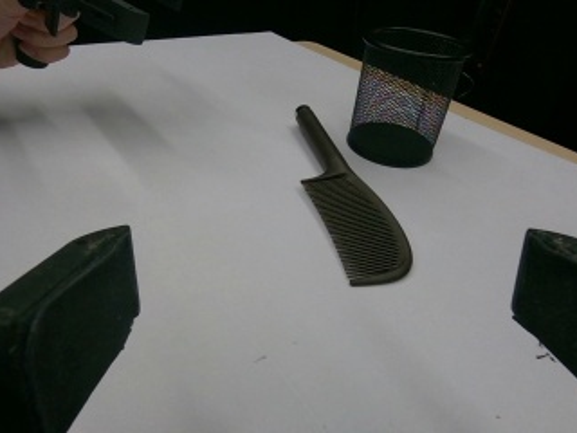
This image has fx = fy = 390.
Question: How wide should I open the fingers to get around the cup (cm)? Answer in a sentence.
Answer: A grasp on the cup requires a jaw opening of about 7.7 cm.

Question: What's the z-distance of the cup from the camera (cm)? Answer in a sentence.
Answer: The photo places the cup at a depth of 29.2 cm.

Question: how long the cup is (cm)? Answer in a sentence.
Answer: Judging from the image, the cup is about 12.5 cm long.

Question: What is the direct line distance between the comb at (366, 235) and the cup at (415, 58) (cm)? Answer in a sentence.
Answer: The 3D distance between the comb at (366, 235) and the cup at (415, 58) comes to 14.1 cm.

